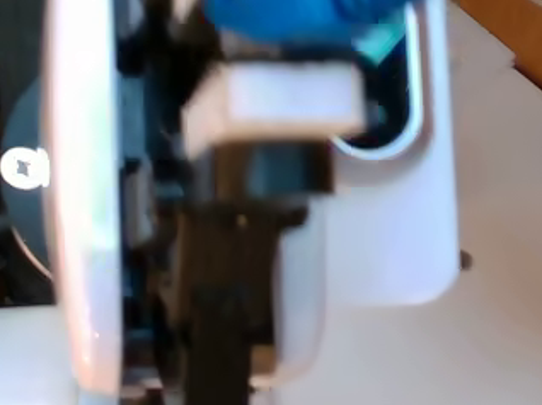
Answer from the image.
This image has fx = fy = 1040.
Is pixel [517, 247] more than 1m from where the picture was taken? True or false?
True
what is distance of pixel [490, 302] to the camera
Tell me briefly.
The camera is separated from pixel [490, 302] by 1.71m.
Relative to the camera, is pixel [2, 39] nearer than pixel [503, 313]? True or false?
True
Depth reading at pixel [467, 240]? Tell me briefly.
The camera is separated from pixel [467, 240] by 1.76m.
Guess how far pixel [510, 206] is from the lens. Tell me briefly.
The camera is separated from pixel [510, 206] by 1.82m.
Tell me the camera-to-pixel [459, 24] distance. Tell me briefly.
Relative to the camera, pixel [459, 24] sits at a depth of 1.98m.
